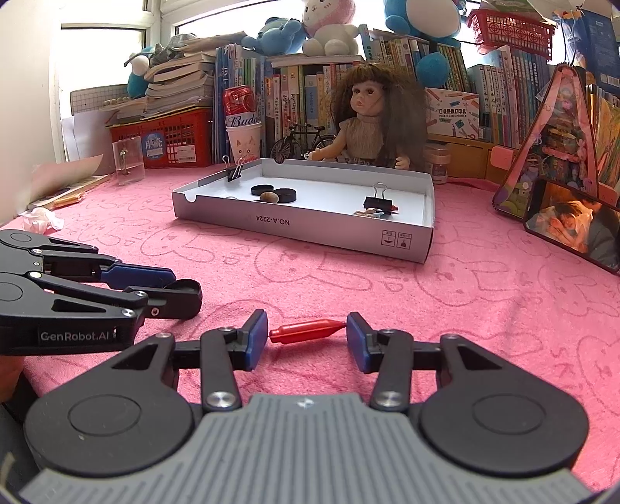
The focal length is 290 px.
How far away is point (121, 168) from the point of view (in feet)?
1.758

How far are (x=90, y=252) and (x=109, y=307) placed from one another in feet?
0.289

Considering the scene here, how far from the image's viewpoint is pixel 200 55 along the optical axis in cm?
54.3

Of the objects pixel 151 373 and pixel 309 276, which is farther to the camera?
pixel 309 276

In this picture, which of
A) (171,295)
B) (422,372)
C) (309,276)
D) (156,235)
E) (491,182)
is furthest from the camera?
(491,182)

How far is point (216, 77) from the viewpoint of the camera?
58.3cm

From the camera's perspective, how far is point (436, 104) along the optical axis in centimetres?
48.8

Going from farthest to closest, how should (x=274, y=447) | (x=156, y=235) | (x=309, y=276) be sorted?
(x=156, y=235) → (x=309, y=276) → (x=274, y=447)

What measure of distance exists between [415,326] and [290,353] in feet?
0.277

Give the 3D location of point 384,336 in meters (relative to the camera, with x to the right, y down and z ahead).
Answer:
(0.028, 0.032, 0.098)

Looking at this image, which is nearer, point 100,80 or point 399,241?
point 399,241

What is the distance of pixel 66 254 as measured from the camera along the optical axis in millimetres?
143

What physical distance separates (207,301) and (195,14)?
3.398 feet

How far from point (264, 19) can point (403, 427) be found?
975 mm

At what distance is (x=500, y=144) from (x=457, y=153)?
4.33 inches

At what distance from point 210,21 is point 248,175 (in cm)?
72.2

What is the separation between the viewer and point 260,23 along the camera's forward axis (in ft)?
2.242

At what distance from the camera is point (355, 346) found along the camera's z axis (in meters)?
0.114

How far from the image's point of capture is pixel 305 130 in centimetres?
61.9

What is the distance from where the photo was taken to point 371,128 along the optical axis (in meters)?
0.478

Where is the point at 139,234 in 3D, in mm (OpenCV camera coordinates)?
(-202, -15, 309)

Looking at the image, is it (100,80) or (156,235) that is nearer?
(156,235)

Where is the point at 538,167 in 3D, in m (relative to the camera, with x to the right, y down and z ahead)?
(0.333, -0.114, 0.304)
